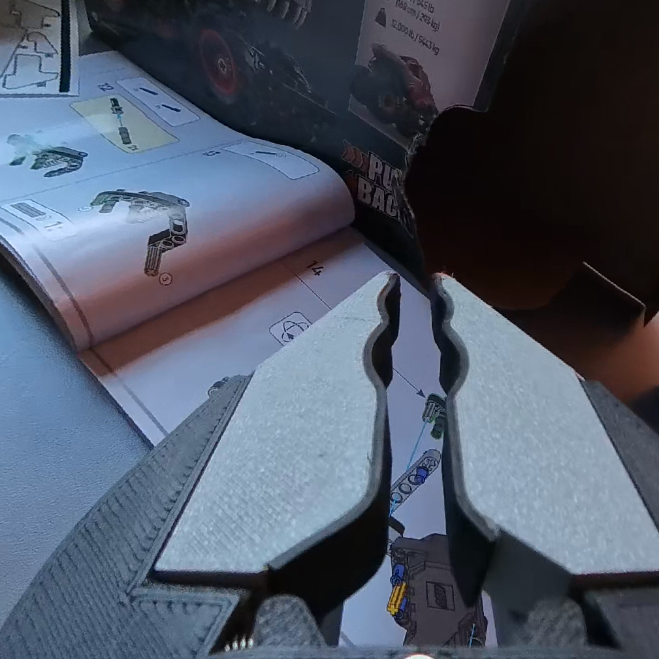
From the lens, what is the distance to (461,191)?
9.11 inches

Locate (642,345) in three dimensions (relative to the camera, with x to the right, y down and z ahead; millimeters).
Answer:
(158, 8, 241)

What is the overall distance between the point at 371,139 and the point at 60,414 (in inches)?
6.10

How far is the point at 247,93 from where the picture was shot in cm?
26.8

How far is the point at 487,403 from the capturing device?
0.09 metres

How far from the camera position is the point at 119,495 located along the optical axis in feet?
0.26

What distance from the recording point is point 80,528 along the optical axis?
75mm

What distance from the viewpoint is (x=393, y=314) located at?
0.411ft

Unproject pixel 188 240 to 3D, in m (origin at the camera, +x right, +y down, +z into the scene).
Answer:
(-0.050, -0.033, 0.206)

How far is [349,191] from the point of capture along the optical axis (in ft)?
0.82

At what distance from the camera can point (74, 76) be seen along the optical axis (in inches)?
12.26

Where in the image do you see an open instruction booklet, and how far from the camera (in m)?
(117, 204), 0.210 m

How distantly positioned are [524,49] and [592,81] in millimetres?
30
